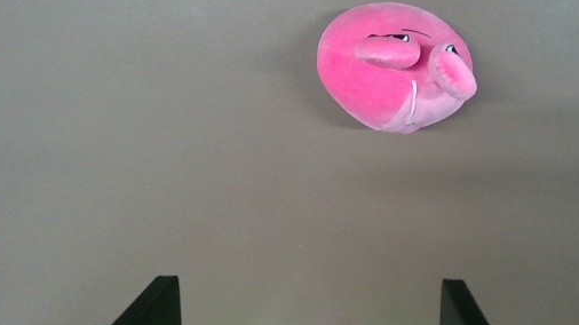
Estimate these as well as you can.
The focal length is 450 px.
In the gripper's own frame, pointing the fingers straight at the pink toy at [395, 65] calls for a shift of 64 mm right and 109 mm up.
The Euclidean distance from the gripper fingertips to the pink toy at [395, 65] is 296 mm.
